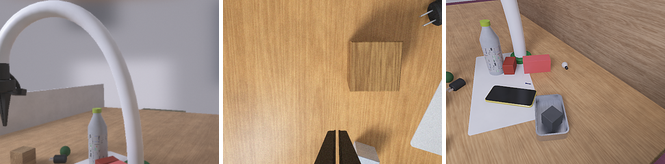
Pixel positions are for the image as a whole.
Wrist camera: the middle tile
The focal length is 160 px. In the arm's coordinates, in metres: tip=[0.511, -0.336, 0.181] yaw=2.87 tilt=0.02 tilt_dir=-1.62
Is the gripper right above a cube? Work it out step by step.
Cube: at (374, 65)
Spot straight below the gripper: (336, 82)
Error right in the picture ≈ 0.043 m
Error up in the picture ≈ 0.034 m
Picture right, in the arm's axes = (cos(yaw), sin(yaw)) = (cos(2.87), sin(2.87)) = (-0.963, 0.268)
Picture up, in the arm's axes = (-sin(yaw), cos(yaw)) = (-0.268, -0.963)
Move = error right × picture right + error up × picture up = 0.043 × (-0.963, 0.268) + 0.034 × (-0.268, -0.963) = (-0.051, -0.021) m
Goal = tip + move = (0.511, -0.336) + (-0.051, -0.021) = (0.460, -0.357) m
Distance to move = √((-0.051)² + (-0.021)²) = 0.055 m
Lined up (within 0.02 m)? 0.055 ≥ 0.02, so no
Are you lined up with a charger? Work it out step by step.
Charger: at (440, 10)
Spot straight below the gripper: (336, 82)
Error right in the picture ≈ 0.127 m
Error up in the picture ≈ 0.096 m
Picture right, in the arm's axes = (cos(yaw), sin(yaw)) = (cos(2.87), sin(2.87)) = (-0.963, 0.268)
Picture up, in the arm's axes = (-sin(yaw), cos(yaw)) = (-0.268, -0.963)
Move = error right × picture right + error up × picture up = 0.127 × (-0.963, 0.268) + 0.096 × (-0.268, -0.963) = (-0.148, -0.058) m
Goal = tip + move = (0.511, -0.336) + (-0.148, -0.058) = (0.363, -0.394) m
Distance to move = √((-0.148)² + (-0.058)²) = 0.159 m
Lined up (within 0.02 m)? 0.159 ≥ 0.02, so no
